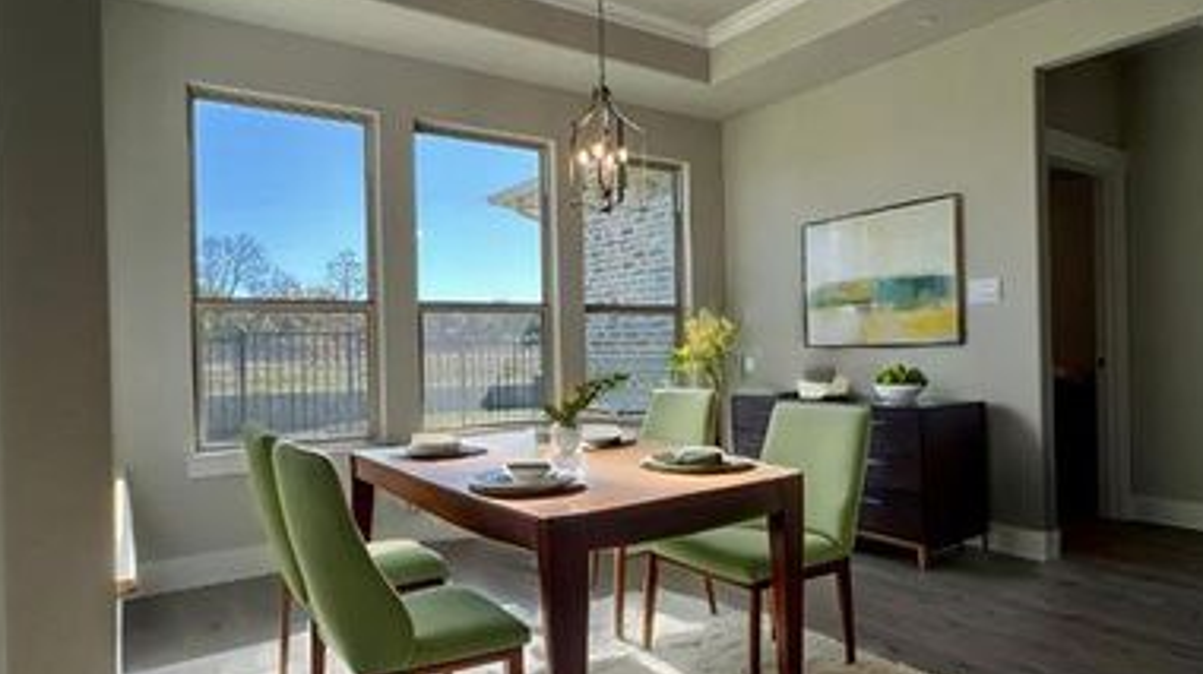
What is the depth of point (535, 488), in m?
2.219
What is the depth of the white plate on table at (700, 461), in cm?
251.6
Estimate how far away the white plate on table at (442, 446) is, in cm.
297.5
